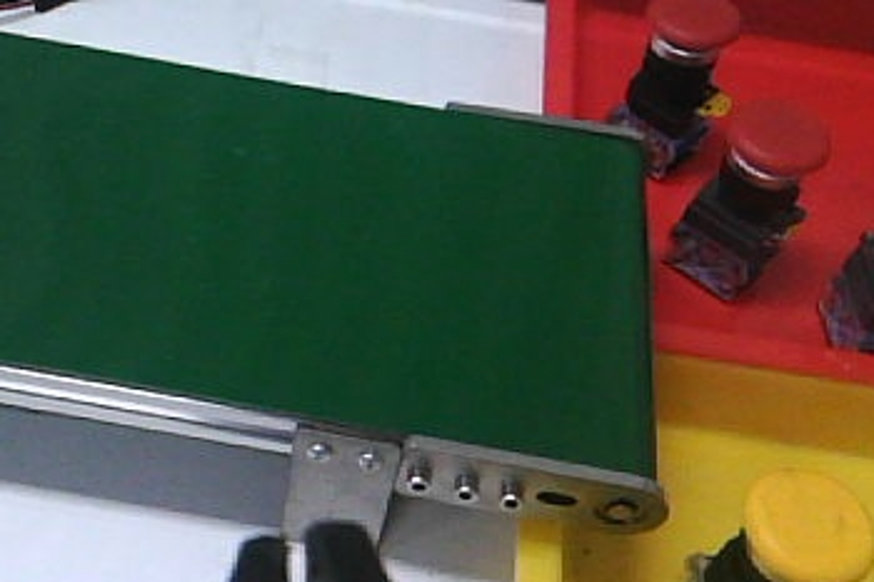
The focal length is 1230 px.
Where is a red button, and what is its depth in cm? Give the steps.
Location: (690, 18)
Endpoints: (650, 19), (740, 19)
Apparent span = 740 − 650 = 90 px
Real span ≈ 3.5 cm
Depth = focal length × real span ÷ apparent span = 1230 × 3.5 ÷ 90 = 47.8 cm
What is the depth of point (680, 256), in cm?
50.6
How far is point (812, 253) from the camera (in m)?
0.52
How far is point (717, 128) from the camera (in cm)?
56.4
